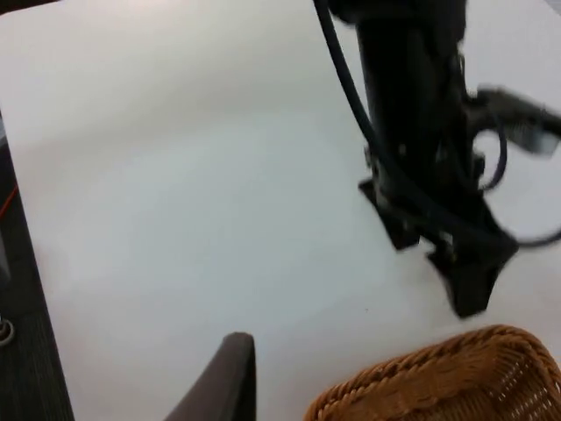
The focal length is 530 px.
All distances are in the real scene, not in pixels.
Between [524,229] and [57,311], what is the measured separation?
0.44 metres

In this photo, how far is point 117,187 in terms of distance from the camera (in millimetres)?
526

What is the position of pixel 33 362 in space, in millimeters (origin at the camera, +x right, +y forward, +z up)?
(-549, 1206, -306)

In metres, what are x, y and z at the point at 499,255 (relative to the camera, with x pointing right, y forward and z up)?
(0.141, 0.347, -0.019)

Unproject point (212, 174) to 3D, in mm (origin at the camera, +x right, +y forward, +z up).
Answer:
(-68, 542, 53)

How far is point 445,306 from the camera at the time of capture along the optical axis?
48.3 centimetres

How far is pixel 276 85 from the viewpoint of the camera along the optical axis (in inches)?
24.18

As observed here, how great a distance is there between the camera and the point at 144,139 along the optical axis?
1.835ft

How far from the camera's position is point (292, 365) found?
444 mm

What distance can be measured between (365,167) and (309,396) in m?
0.25

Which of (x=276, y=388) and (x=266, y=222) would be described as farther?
(x=266, y=222)

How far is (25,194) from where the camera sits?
1.691 feet

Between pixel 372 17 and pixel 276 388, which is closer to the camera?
pixel 372 17

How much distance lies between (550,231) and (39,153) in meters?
0.51

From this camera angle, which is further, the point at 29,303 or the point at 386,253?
the point at 29,303

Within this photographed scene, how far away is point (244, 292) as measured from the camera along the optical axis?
0.48m

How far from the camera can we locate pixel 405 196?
1.111ft

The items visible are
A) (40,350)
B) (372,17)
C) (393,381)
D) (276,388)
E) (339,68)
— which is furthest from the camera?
(40,350)

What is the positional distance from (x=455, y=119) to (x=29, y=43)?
517 millimetres

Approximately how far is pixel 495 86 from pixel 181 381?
0.49 metres

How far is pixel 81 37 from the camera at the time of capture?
2.076 feet

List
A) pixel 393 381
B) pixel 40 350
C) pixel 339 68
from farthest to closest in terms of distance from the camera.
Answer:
pixel 40 350
pixel 393 381
pixel 339 68

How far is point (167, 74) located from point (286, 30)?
0.530ft
